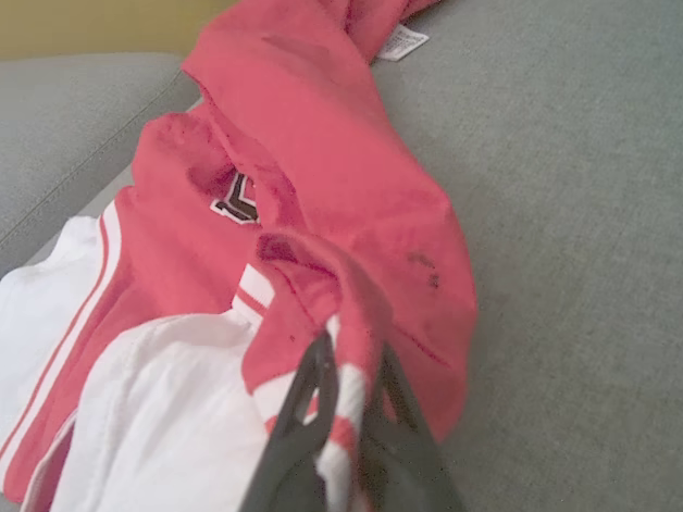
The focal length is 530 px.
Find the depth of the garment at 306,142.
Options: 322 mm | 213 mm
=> 213 mm
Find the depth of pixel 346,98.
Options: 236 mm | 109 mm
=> 236 mm
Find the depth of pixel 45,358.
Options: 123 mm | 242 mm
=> 242 mm
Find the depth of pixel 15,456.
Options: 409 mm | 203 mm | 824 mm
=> 203 mm
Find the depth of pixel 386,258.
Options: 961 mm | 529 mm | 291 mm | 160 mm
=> 160 mm
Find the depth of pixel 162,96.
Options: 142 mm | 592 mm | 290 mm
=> 592 mm
